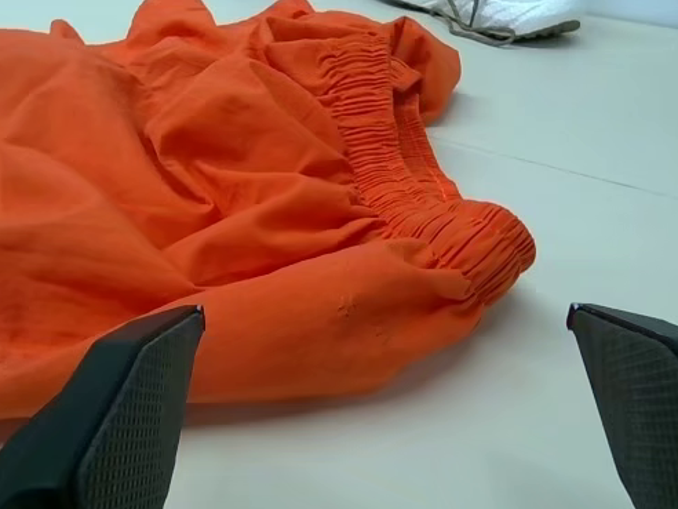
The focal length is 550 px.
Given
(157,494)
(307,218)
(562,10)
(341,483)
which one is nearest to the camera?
(157,494)

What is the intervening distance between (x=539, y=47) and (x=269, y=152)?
345mm

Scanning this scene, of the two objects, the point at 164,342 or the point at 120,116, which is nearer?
the point at 164,342

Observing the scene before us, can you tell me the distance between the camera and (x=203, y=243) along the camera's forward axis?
186 mm

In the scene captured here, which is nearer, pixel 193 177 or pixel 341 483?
pixel 341 483

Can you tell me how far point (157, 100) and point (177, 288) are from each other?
0.497 feet

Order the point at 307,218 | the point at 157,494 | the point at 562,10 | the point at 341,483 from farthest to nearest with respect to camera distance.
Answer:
the point at 562,10, the point at 307,218, the point at 341,483, the point at 157,494

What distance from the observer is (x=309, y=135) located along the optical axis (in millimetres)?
252

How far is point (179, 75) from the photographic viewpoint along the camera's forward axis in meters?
0.304

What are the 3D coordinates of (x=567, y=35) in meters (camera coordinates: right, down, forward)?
(0.217, -0.208, 0.518)

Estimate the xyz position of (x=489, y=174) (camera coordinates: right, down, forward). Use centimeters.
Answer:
(8.3, -4.4, 29.8)

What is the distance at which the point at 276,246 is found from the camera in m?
0.196

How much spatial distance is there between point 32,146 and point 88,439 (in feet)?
0.703

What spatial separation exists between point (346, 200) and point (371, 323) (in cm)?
7.8

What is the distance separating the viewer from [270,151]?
0.245 m

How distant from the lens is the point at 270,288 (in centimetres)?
15.6

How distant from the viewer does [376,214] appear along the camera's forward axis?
23.0 centimetres

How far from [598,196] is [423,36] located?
0.478ft

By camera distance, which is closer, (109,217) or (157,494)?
(157,494)

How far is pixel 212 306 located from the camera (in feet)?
0.503

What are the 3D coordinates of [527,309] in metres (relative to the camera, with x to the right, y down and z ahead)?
(0.071, 0.021, 0.205)

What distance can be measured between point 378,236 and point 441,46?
0.621ft

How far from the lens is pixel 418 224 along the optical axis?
20.1 cm
